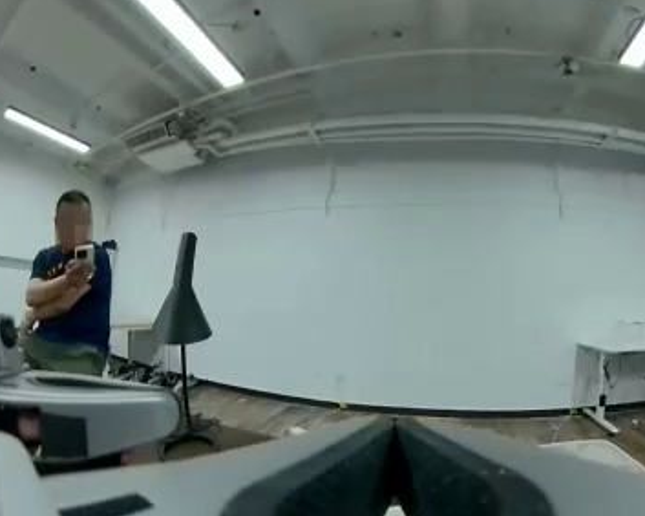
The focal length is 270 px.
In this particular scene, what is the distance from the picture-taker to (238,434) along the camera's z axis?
0.658m

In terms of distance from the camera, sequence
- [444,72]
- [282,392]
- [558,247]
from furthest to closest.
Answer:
[282,392]
[444,72]
[558,247]

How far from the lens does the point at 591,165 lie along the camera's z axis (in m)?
1.943

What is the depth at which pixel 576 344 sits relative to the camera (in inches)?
68.88

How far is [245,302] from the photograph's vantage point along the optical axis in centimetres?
318.4

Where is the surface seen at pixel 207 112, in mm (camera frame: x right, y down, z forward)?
(-1454, -1746, 3228)

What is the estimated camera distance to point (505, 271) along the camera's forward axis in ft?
7.102

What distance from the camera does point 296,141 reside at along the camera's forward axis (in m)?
2.791

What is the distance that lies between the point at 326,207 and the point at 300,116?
1188 millimetres

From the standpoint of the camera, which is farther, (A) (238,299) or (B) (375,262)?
(A) (238,299)

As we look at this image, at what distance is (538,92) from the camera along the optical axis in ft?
6.913

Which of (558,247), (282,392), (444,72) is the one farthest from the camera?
(282,392)

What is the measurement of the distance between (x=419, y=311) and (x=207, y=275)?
101.89 inches

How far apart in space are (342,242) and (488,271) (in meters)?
1.489

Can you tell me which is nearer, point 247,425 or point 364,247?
point 247,425

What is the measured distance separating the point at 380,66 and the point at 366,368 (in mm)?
3129

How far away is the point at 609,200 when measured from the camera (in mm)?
1800

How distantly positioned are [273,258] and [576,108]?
3.684 m

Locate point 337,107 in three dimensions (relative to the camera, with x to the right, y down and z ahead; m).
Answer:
(0.101, -1.699, 2.961)

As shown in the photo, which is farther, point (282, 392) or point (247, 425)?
point (282, 392)

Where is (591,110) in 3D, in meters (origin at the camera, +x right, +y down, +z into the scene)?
(2.650, -1.670, 1.827)

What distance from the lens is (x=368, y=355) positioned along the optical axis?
2.547 metres

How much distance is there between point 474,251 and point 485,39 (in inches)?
86.39
